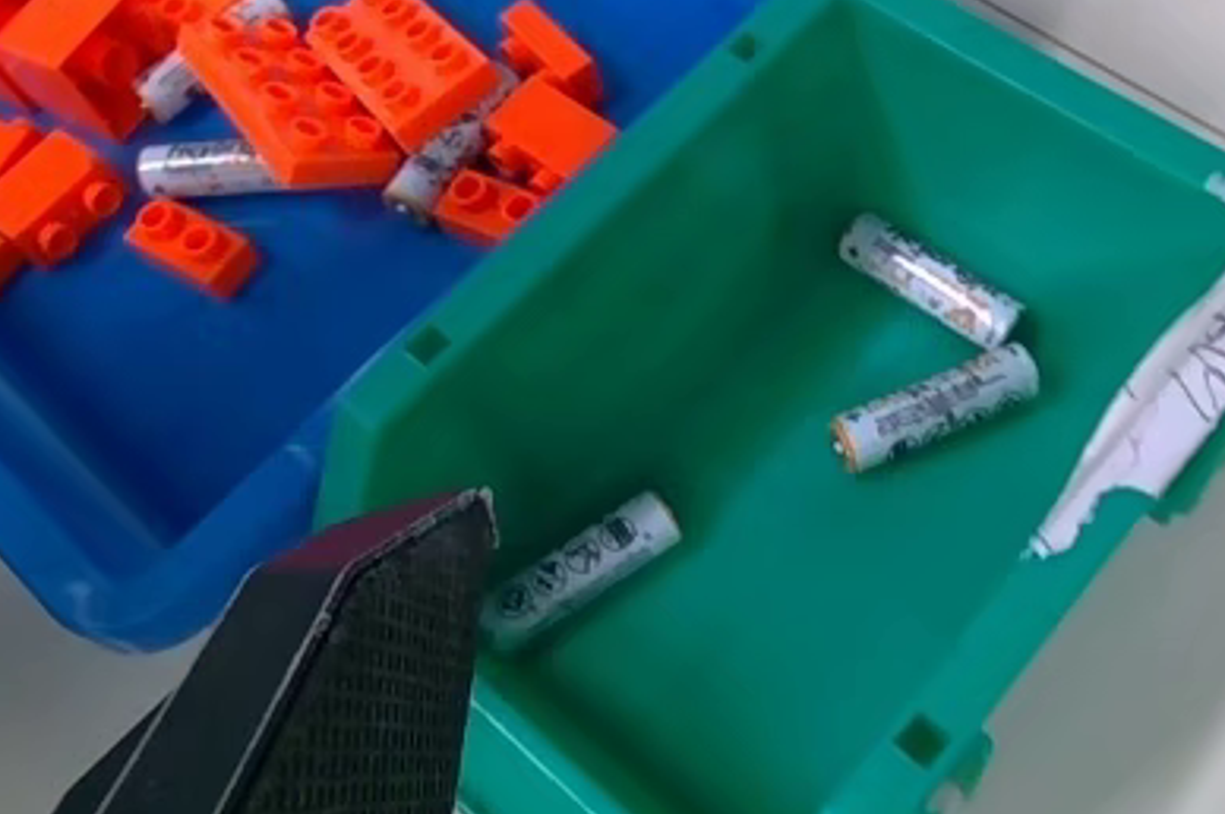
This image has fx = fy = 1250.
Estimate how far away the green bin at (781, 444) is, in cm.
23.7
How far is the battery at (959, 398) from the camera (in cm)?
27.9
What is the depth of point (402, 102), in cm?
31.0
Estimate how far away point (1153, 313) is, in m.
0.26
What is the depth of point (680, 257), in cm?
25.6
